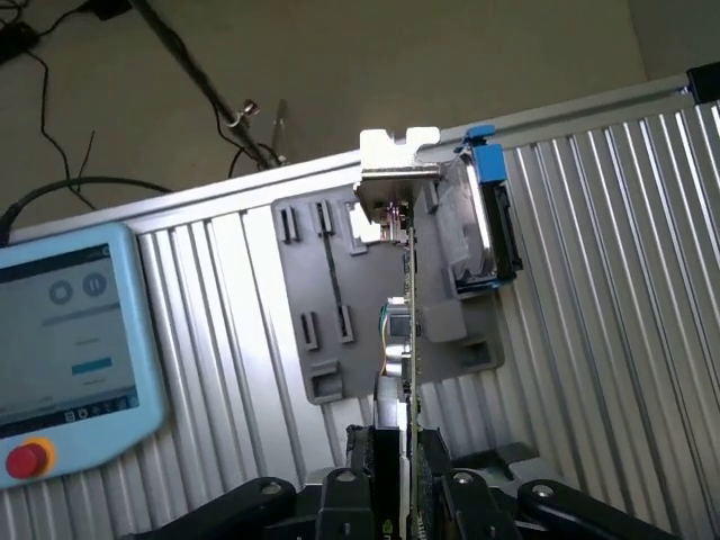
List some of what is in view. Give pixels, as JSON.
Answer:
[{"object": "gpu", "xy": [407, 326]}]

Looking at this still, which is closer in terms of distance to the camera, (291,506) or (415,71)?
(291,506)

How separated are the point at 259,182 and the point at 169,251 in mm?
121

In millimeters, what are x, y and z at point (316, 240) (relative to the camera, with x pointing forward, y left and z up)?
(462, 44, 37)

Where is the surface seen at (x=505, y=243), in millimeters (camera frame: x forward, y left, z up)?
(312, -103, 22)

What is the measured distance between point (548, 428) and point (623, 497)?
105 mm

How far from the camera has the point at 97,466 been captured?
1.495 feet

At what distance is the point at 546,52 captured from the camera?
134.5 centimetres

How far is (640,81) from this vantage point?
1333mm

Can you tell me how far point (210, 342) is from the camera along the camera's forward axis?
46.3 centimetres

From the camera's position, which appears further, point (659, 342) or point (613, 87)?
point (613, 87)

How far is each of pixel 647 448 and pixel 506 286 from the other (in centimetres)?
22.1

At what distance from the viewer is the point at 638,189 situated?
1.547 feet

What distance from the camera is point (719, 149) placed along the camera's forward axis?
47.5 centimetres

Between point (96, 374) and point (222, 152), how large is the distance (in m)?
1.04

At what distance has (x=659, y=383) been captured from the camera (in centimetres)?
45.7

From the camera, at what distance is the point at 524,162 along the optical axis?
47.4 centimetres

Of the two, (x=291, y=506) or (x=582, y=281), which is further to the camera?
(x=582, y=281)
